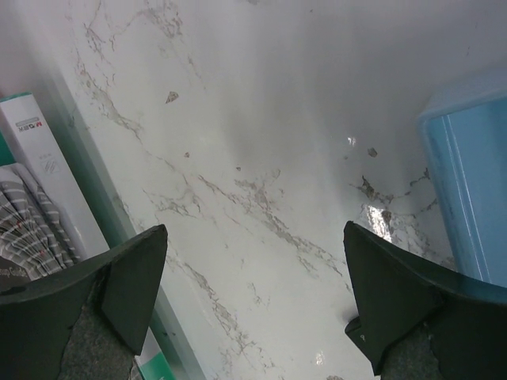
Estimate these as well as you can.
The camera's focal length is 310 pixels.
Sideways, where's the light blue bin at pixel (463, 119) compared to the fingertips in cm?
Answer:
right: 8.8cm
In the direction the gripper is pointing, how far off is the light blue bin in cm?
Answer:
about 2.5cm
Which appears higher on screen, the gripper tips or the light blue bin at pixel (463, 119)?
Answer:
the light blue bin at pixel (463, 119)
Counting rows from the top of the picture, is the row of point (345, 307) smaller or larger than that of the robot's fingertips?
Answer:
larger
